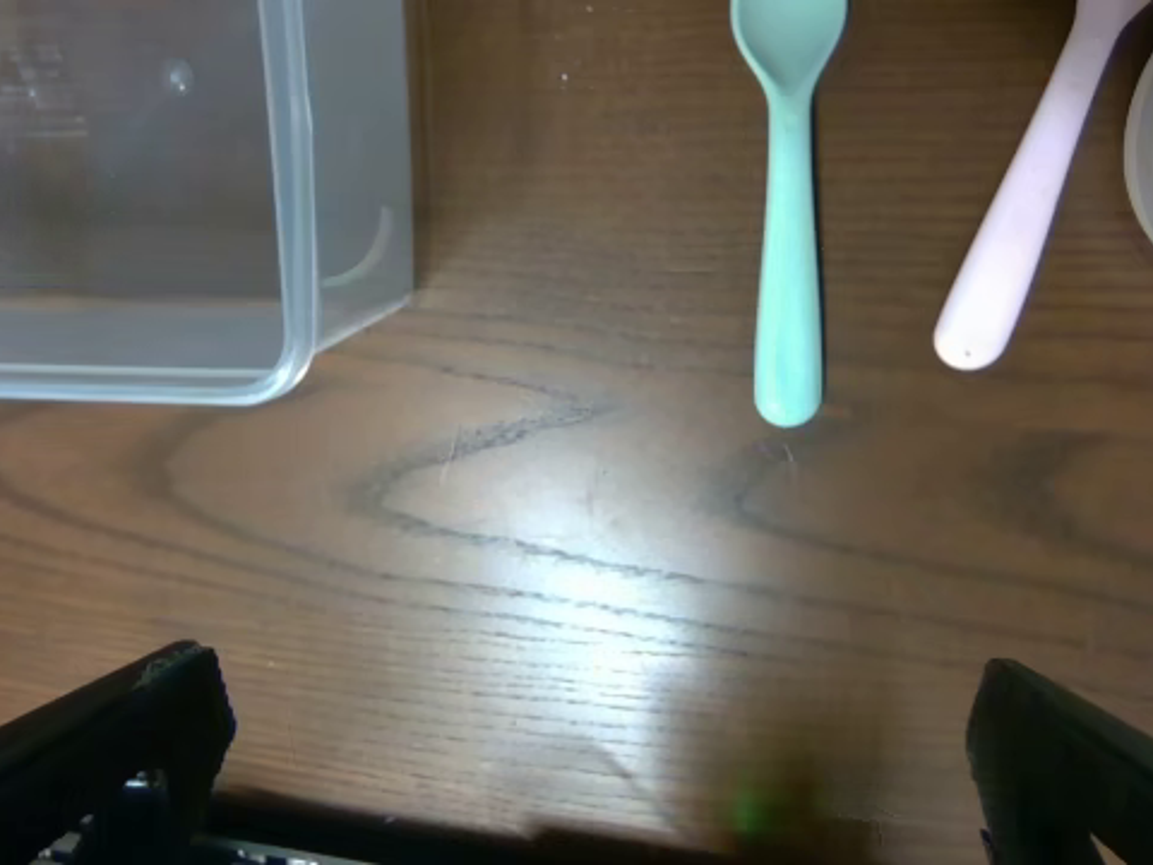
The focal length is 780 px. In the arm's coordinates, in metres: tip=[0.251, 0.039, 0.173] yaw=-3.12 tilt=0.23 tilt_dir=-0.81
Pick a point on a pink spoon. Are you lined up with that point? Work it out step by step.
Pink spoon: at (990, 289)
Spot straight below the gripper: (673, 395)
Error right in the image ≈ 0.096 m
Error up in the image ≈ 0.039 m
Image right, in the arm's axes = (cos(yaw), sin(yaw)) = (cos(-3.12), sin(-3.12)) = (-1.000, -0.022)
Image up, in the arm's axes = (-sin(yaw), cos(yaw)) = (0.022, -1.000)
Move = error right * image right + error up * image up = 0.096 * (-1.000, -0.022) + 0.039 * (0.022, -1.000) = (-0.095, -0.041) m
Goal = tip + move = (0.251, 0.039) + (-0.095, -0.041) = (0.156, -0.002) m
Length of the move = sqrt((-0.095)^2 + (-0.041)^2) = 0.103 m
Lined up (within 0.02 m)? 0.103 >= 0.02, so no
